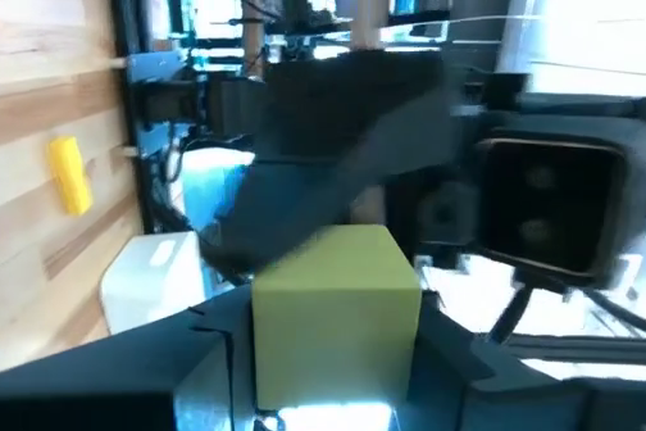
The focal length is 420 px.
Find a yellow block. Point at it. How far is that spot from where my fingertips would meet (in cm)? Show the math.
Where the fingertips would meet: at (318, 308), depth ≈ 11.0 cm
Yellow block: at (336, 295), depth ≈ 7.9 cm
Ahead = object depth - fingertip depth = 7.9 - 11.0 = -3.1 cm
Right of the fingertips ≈ 0.1 cm
Down from the fingertips ≈ -0.8 cm
Total distance = √(ahead² + right² + down²) = √((-3.1)² + 0.1² + (-0.8)²) = 3.2 cm
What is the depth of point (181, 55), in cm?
62.4
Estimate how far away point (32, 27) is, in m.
0.35
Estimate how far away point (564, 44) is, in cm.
329.2
